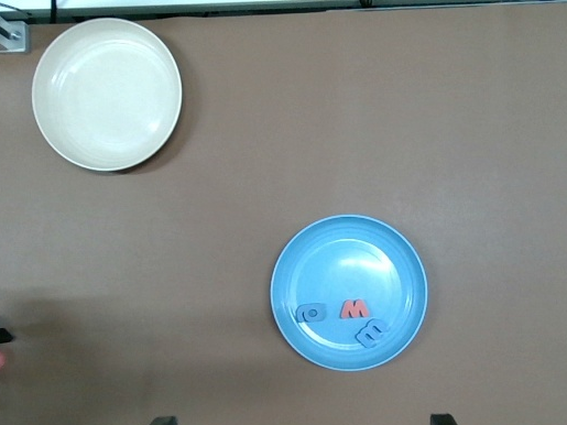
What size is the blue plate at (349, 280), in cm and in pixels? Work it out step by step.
Real size ≈ 19.7 cm
Edge pixels: (349, 215), (349, 370)
Size in pixels = 370 - 215 = 155 px
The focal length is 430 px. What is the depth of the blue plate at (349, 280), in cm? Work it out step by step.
Depth = focal length · real size / size in pixels = 430 · 19.7 / 155 = 54.7 cm
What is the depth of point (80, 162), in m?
0.560
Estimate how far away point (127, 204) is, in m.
0.575
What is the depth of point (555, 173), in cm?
55.7
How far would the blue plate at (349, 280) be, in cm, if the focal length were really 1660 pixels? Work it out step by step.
Depth = focal length · real size / size in pixels = 1660 · 19.7 / 155 = 211.0 cm
